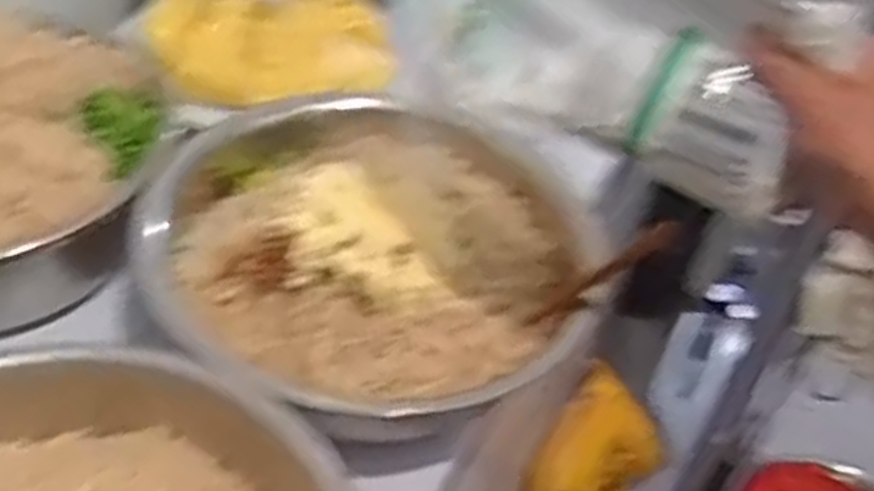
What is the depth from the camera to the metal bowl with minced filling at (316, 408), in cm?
84.5
